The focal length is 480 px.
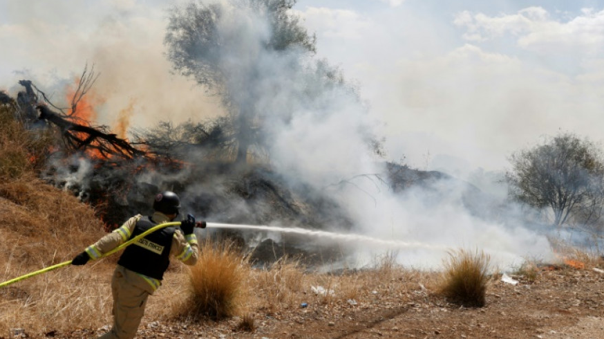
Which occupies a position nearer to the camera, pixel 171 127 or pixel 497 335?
pixel 497 335

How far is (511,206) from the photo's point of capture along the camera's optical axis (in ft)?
54.7

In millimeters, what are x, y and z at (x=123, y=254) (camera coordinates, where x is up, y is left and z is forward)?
(-649, 1360, 3660)

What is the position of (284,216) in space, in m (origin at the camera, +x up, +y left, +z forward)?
(-1.12, 0.42, 11.43)

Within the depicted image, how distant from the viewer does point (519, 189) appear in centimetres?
1807

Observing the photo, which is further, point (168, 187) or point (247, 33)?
point (247, 33)

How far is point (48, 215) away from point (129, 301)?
21.3ft

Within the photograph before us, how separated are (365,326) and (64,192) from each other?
7523mm

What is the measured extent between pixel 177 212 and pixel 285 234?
6.98m

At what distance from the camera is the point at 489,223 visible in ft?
49.8

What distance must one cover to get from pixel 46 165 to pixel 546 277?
395 inches

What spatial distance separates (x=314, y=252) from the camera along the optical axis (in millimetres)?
10881

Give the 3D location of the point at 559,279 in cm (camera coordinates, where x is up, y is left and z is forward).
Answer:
(-173, -406, 763)

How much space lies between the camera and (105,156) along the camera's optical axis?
1107cm

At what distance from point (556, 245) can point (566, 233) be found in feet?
9.88

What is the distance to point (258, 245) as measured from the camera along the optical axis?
10404mm

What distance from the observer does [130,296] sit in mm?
3565

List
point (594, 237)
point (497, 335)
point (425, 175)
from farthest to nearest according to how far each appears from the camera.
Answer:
point (425, 175) → point (594, 237) → point (497, 335)

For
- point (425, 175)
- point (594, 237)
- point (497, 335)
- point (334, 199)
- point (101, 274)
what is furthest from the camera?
point (425, 175)

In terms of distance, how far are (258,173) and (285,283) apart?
20.6ft

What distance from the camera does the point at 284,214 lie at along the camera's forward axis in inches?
452

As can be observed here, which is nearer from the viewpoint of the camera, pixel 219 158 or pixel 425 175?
pixel 219 158

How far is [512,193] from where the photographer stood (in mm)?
17880
